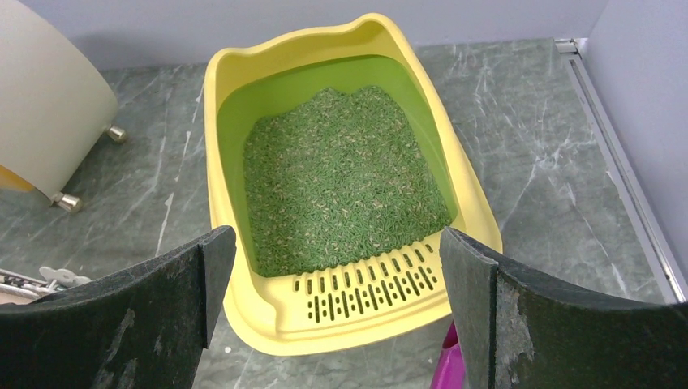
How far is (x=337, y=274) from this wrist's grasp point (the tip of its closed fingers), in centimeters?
19.8

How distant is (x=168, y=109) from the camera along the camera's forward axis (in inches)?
23.16

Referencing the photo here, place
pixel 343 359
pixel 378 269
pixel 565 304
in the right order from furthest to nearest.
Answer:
pixel 343 359 → pixel 378 269 → pixel 565 304

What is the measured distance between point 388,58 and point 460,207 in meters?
0.25

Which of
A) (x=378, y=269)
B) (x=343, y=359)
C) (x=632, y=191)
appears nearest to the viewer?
(x=378, y=269)

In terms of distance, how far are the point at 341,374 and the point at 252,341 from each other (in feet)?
0.37

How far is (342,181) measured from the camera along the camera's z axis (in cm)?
44.7

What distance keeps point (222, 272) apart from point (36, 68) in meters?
0.44

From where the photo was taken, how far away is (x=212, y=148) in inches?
13.73

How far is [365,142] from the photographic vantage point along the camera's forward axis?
479 millimetres

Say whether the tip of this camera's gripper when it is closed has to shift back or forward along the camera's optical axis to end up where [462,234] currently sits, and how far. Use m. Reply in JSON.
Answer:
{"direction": "back", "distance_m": 0.018}

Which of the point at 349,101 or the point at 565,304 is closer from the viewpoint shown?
the point at 565,304

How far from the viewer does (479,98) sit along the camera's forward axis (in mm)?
540

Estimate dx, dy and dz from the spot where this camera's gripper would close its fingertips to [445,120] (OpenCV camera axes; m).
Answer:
(0.100, -0.091, 0.202)

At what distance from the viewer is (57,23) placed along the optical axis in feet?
1.89

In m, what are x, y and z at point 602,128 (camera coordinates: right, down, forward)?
(0.367, -0.094, 0.508)

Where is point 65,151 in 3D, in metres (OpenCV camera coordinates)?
(-0.363, -0.052, 0.443)

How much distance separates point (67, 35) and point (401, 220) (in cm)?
64.4

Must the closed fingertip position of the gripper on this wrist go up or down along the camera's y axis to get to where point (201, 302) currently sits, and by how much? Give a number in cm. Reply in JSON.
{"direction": "down", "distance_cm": 1.8}

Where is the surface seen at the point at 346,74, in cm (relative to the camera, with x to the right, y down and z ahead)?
(-0.6, -17.2, 50.9)

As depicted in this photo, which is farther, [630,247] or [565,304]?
[630,247]

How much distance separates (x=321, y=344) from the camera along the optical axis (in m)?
0.31

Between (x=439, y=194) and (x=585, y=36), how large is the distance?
1.374 feet

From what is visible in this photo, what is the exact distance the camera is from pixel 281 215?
0.44 m

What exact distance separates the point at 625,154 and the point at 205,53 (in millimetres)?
700

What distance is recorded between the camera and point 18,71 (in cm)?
38.1

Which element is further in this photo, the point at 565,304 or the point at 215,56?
the point at 215,56
